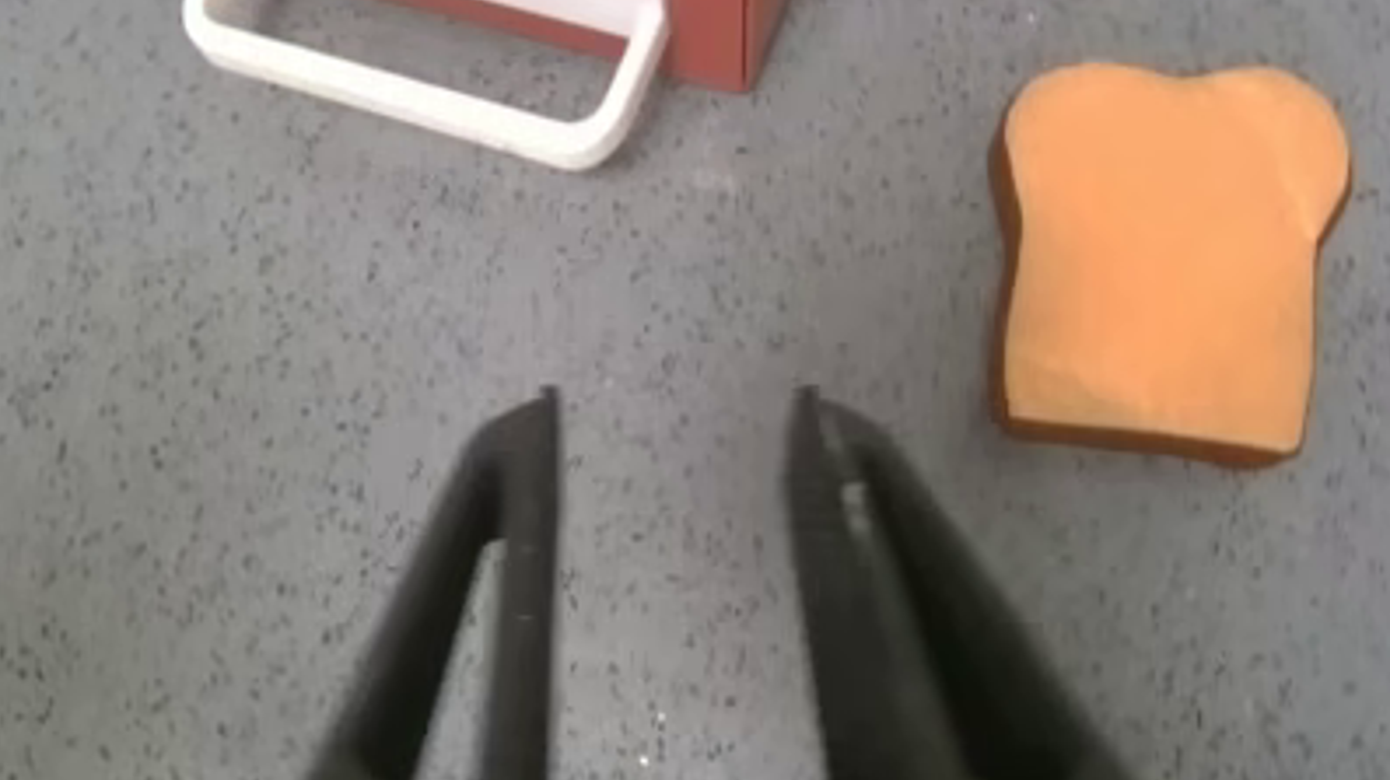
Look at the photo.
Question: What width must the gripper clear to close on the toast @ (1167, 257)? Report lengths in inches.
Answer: Approximately 3.3 inches.

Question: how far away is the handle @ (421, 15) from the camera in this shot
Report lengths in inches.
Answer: Depth: 15.5 inches.

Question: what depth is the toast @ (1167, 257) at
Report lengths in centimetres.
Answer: It's roughly 31.9 centimetres from the lens.

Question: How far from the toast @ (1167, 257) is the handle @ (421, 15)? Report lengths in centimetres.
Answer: Close to 25.4 centimetres.

